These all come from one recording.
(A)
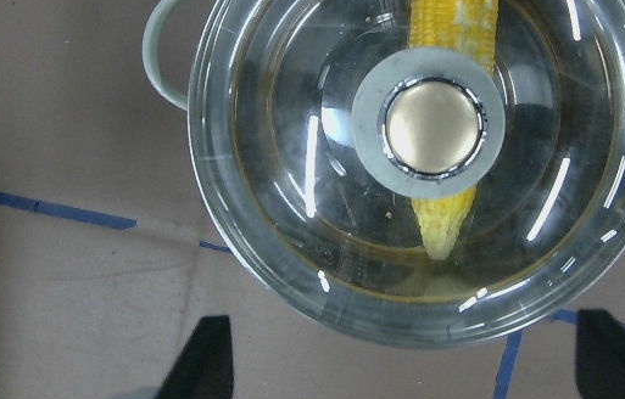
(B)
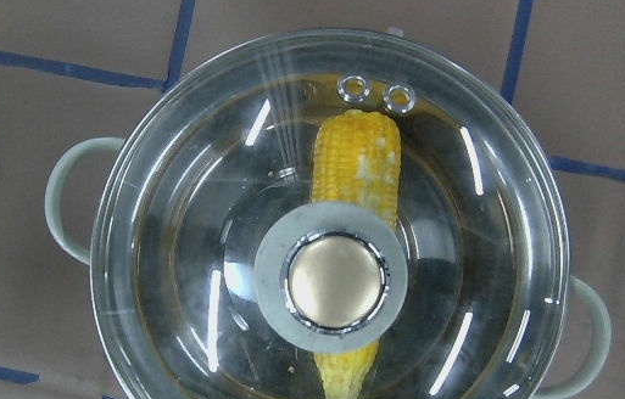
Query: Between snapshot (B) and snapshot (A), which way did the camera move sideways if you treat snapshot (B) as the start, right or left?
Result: left
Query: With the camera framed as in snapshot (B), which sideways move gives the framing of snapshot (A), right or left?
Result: left
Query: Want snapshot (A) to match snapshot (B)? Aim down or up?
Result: up
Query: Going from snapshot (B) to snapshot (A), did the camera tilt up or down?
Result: down
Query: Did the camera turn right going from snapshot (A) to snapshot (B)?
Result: yes
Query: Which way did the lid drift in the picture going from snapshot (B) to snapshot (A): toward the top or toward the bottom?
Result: toward the top
